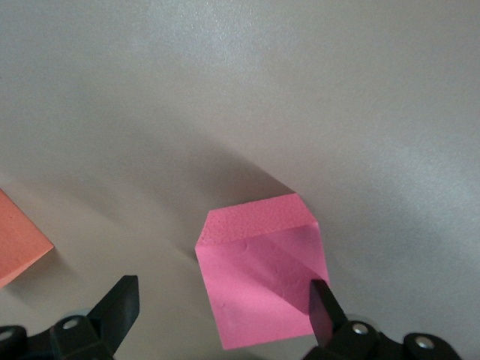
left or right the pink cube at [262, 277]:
Right
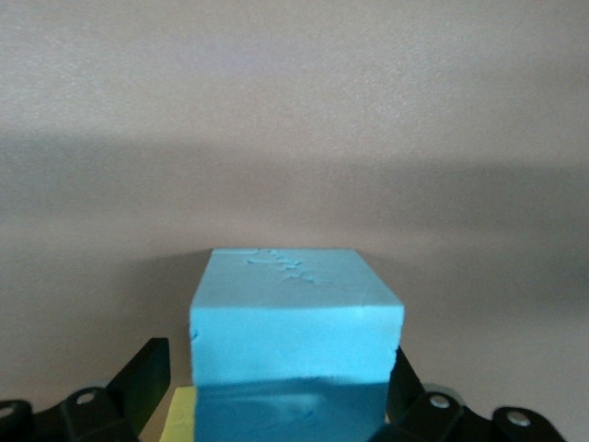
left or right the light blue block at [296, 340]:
Right
